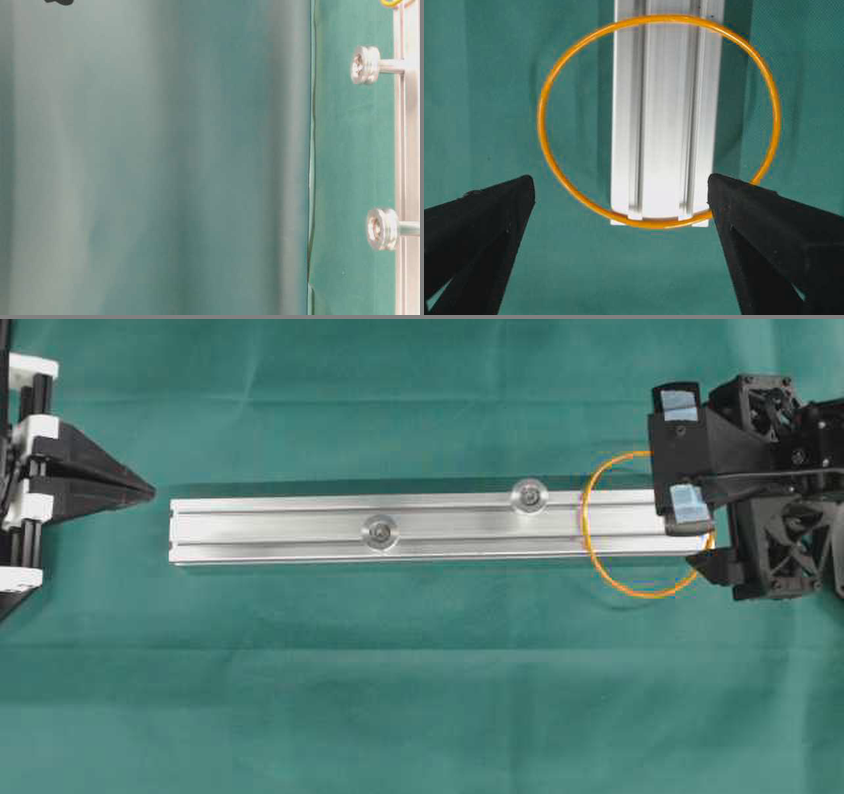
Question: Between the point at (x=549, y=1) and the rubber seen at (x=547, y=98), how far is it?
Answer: Around 5.7 cm

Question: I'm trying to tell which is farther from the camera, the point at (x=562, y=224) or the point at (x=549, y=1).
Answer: The point at (x=562, y=224)

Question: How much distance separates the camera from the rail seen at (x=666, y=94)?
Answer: Around 28.8 cm

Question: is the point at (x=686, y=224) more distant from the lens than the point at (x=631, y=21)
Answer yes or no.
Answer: Yes

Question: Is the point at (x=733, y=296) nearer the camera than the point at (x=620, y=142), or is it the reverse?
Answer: The point at (x=620, y=142)

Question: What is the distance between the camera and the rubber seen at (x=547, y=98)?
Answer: Around 30.5 cm

